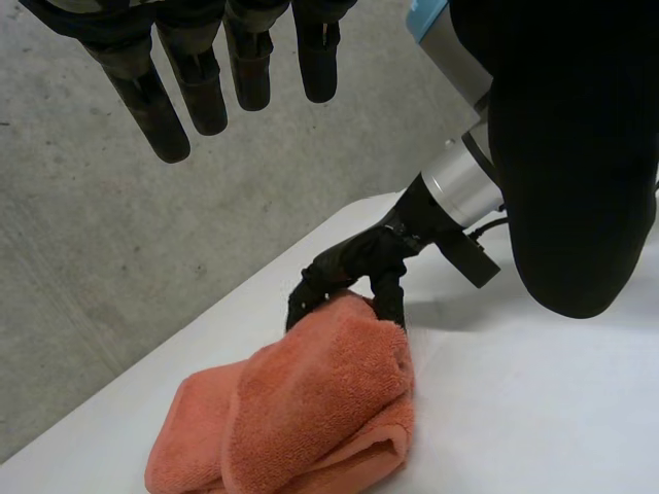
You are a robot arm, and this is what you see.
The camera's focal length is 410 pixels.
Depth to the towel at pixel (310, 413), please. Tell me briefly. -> Roughly 10.3 inches from the viewpoint.
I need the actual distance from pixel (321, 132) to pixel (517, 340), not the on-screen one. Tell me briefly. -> 30.0 inches
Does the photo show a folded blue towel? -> no
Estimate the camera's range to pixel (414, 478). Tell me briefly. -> 10.4 inches.
